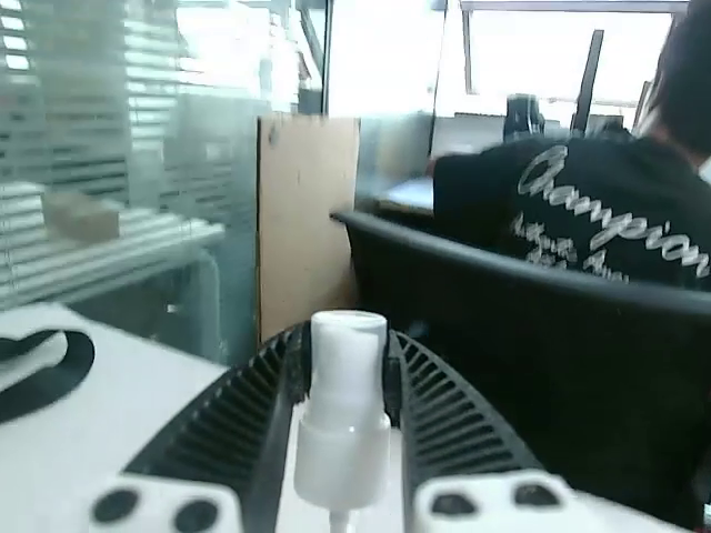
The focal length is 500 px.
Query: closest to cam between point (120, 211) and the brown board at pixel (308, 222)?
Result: point (120, 211)
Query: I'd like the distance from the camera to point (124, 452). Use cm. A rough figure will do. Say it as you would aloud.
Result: forty-six centimetres
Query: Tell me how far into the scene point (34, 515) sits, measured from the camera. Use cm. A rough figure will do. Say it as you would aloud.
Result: thirty-nine centimetres
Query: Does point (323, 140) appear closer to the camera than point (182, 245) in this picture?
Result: no
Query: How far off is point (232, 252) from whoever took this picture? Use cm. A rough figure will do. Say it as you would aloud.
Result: one hundred seventeen centimetres
